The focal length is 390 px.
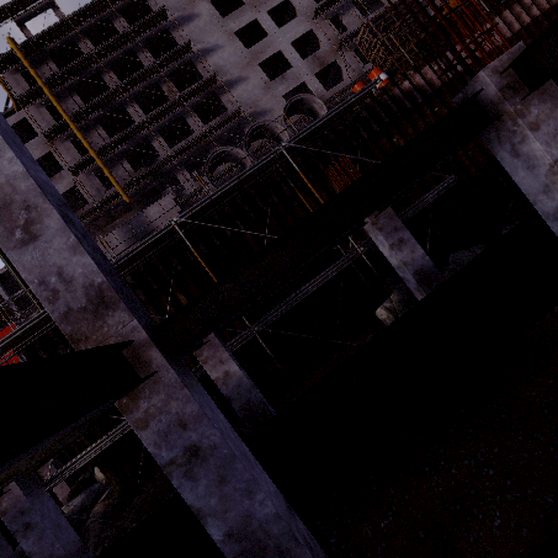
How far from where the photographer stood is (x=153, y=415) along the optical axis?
3.65 m

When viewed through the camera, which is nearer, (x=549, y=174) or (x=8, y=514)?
(x=549, y=174)

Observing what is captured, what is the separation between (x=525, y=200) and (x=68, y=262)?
14.7 metres

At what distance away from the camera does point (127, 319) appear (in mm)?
3716

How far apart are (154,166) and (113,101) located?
8.44 m

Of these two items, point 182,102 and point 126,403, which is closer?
point 126,403

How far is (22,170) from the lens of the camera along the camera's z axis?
3777 millimetres

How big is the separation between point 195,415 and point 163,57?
4091 cm

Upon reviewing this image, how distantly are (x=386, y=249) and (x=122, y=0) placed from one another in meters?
43.1

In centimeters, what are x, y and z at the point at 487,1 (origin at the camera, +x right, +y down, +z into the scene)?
(997, -1326, 1895)

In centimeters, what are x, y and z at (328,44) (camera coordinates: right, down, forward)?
(494, -2360, 3997)

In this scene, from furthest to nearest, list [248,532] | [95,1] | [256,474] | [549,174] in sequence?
[95,1] → [549,174] → [256,474] → [248,532]

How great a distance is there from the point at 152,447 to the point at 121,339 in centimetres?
104

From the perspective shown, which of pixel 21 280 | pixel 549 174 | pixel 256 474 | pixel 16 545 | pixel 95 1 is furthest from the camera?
pixel 95 1

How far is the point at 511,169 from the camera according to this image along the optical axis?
4705mm

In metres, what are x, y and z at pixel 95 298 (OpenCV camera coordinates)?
(-1.73, 0.19, 3.71)

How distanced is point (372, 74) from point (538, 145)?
41.7 feet

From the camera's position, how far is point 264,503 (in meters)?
3.65

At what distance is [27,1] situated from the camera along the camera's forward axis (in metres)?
37.3

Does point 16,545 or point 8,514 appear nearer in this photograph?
point 8,514

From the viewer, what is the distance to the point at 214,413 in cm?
400

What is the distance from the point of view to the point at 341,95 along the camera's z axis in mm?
37681

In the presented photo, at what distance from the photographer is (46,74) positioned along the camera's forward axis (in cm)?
3761
